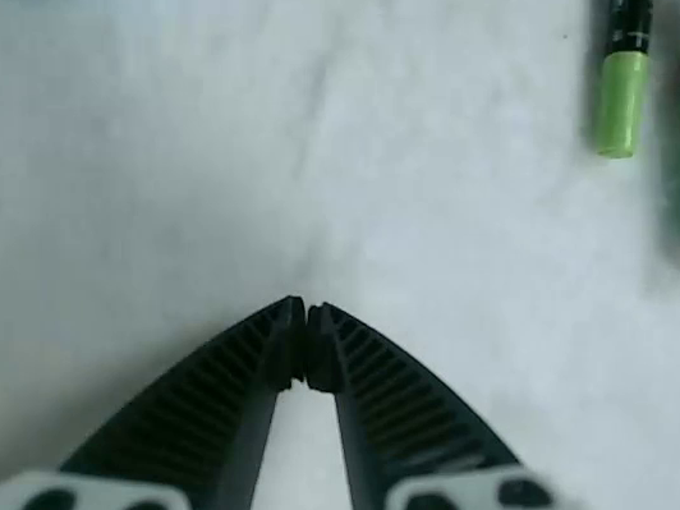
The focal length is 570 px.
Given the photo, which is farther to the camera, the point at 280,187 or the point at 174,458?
the point at 280,187

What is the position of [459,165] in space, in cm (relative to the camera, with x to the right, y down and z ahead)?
(3.2, -2.4, 15.5)

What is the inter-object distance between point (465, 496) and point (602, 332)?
9.3 centimetres

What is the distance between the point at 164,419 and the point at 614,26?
149 millimetres

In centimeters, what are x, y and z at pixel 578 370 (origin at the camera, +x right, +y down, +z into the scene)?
(6.3, 3.0, 15.3)

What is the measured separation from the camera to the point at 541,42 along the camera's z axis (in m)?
0.161

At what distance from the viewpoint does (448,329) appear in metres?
0.150

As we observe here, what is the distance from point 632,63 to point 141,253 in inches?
5.33

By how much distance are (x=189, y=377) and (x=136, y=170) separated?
0.207 feet

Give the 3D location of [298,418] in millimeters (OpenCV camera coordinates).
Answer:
(-10, 40, 143)

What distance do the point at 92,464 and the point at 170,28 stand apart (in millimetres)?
111

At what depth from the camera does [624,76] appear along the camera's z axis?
0.493ft

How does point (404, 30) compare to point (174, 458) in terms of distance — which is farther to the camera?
point (404, 30)

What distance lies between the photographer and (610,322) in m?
0.155

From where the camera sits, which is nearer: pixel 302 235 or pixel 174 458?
pixel 174 458

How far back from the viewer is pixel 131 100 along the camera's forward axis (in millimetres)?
148

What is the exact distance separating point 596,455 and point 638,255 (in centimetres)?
5.4

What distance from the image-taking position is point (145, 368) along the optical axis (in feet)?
0.466

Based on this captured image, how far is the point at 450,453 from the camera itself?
0.090 m

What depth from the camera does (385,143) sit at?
0.153 meters

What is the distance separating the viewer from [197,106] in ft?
0.491
